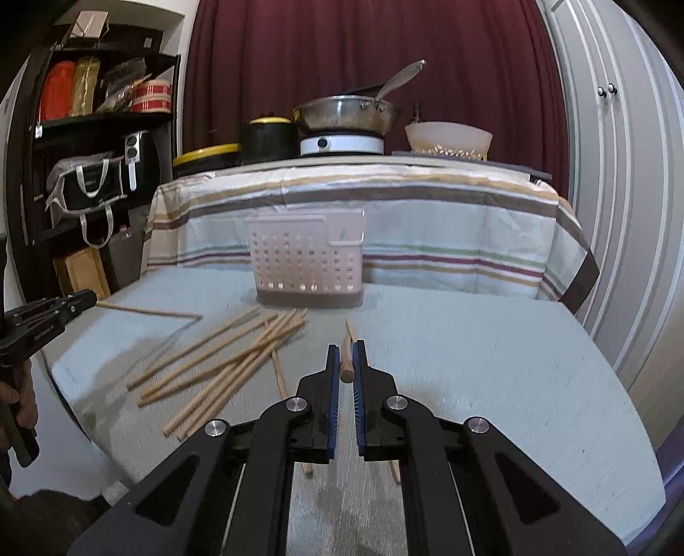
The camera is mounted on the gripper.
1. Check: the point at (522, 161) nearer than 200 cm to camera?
Yes
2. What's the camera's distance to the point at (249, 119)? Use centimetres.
98.9 cm
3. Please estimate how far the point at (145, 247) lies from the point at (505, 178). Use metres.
1.134 m
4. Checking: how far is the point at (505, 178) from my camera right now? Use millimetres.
439 mm
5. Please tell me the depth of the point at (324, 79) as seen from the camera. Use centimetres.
86.3 cm
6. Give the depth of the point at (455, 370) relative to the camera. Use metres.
0.272 m
